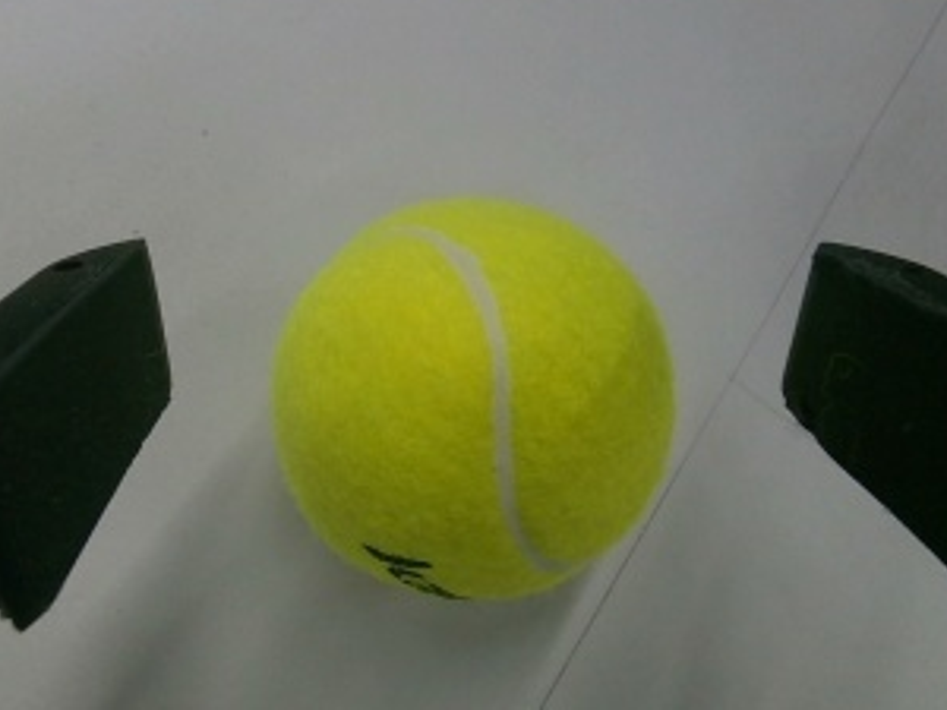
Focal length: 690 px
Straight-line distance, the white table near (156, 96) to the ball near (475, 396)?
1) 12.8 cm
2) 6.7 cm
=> 1)
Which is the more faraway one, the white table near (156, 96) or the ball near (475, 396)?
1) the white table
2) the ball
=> 1)
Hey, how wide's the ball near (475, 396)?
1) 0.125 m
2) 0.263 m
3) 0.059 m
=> 3)
